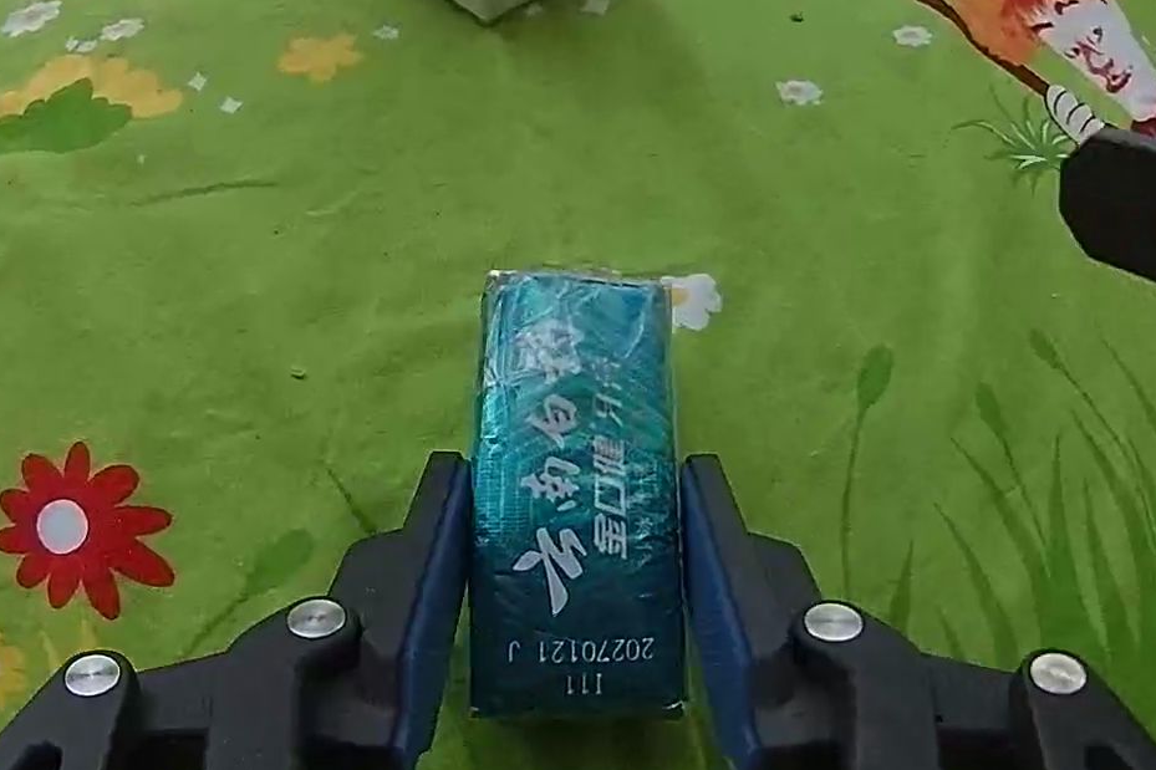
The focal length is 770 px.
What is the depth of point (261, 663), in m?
0.068
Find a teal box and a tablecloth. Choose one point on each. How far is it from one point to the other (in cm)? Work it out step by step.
Teal box: pixel (580, 509), depth ~ 10.6 cm
Tablecloth: pixel (86, 220), depth ~ 14.9 cm
Offset in the image plane ~ 12.0 cm
Depth offset = 14.9 - 10.6 = 4.3 cm
Distance = sqrt(offset in the image plane**2 + depth offset**2) = sqrt(12.0**2 + 4.3**2) = 12.7 cm
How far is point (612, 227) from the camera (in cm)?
16.3
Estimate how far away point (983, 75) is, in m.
0.208
